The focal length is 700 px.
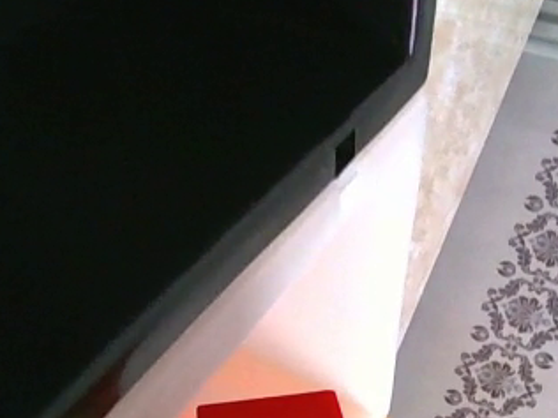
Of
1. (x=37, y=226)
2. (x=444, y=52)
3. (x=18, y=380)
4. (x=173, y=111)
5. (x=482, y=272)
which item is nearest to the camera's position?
(x=18, y=380)

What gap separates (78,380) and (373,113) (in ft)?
0.240

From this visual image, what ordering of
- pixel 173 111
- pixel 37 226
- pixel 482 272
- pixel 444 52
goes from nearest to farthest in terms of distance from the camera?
1. pixel 37 226
2. pixel 173 111
3. pixel 444 52
4. pixel 482 272

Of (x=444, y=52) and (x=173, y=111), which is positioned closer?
(x=173, y=111)

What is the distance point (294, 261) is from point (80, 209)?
0.119 ft

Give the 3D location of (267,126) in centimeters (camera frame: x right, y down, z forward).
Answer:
(-0.2, -1.4, 11.9)

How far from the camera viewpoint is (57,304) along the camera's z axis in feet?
0.296

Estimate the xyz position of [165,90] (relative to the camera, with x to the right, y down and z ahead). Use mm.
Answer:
(-21, -21, 128)

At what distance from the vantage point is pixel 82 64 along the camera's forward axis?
136mm

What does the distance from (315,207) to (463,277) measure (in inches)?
19.93

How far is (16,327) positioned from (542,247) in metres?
0.554

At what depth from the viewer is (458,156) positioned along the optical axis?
49.1cm

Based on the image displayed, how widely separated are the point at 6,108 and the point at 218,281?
55mm

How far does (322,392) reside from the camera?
0.095 metres

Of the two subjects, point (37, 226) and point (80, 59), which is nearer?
point (37, 226)

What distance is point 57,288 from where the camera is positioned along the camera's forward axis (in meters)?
0.092

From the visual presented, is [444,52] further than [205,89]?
Yes

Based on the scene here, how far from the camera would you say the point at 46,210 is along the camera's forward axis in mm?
104

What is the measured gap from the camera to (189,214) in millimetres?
103

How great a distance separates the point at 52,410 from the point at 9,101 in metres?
0.068

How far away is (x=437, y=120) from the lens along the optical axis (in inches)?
16.65

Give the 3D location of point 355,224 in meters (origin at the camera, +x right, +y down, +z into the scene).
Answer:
(0.017, 0.004, 0.154)

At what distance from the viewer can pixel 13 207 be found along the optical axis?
0.343 feet
